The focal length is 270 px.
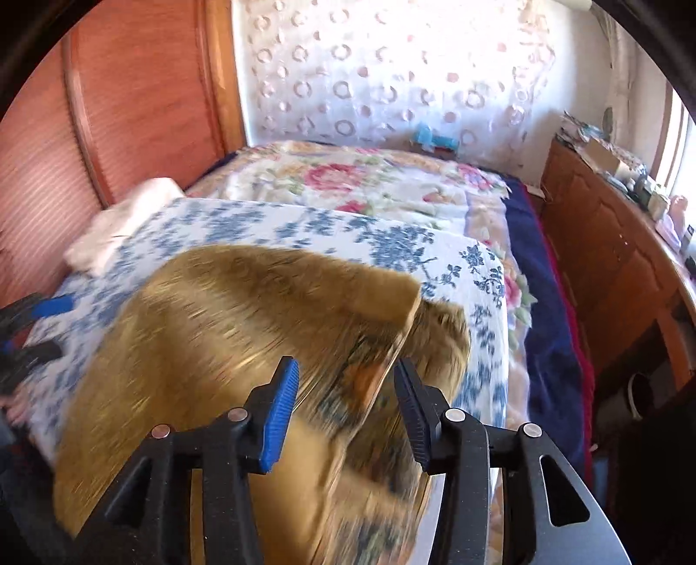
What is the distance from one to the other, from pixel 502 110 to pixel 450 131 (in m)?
0.455

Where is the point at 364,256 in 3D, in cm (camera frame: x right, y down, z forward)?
(2.2, -5.2, 32.9)

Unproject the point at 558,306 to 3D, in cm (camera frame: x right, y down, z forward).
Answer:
(61.5, 1.9, 62.4)

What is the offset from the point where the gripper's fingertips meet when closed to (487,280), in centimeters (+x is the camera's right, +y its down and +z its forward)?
(17.0, -6.1, 17.4)

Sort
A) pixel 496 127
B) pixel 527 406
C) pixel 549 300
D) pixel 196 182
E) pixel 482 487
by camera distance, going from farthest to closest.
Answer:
pixel 496 127
pixel 196 182
pixel 549 300
pixel 527 406
pixel 482 487

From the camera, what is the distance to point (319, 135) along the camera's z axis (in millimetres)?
1954

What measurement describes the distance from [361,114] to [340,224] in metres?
1.886

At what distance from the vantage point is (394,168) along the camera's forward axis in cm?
118.3

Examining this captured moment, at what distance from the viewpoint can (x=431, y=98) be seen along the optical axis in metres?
1.505

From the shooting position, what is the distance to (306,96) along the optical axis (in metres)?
1.700

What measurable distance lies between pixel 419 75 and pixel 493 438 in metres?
2.138

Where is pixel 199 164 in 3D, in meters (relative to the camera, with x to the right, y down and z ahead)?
(-0.737, -0.680, 1.114)

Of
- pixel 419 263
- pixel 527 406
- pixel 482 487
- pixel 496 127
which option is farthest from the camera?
pixel 496 127

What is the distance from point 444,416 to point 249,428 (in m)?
0.060

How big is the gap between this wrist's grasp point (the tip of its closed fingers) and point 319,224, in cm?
29.1

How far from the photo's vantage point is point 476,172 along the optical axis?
1.205 metres

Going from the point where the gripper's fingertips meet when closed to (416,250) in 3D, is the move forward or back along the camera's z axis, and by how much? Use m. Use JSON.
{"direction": "forward", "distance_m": 0.208}

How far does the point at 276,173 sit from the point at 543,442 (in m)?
1.342

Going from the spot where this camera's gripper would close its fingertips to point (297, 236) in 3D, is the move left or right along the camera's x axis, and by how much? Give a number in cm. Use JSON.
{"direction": "left", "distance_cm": 6.7}

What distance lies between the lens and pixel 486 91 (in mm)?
1287

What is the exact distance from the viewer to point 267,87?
5.496 feet

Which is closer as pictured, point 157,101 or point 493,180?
point 157,101

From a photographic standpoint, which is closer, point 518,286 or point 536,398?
point 536,398

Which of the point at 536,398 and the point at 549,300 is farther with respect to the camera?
the point at 549,300

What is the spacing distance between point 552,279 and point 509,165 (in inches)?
56.67

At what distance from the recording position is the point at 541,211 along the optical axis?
1582mm

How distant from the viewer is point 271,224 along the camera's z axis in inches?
15.16
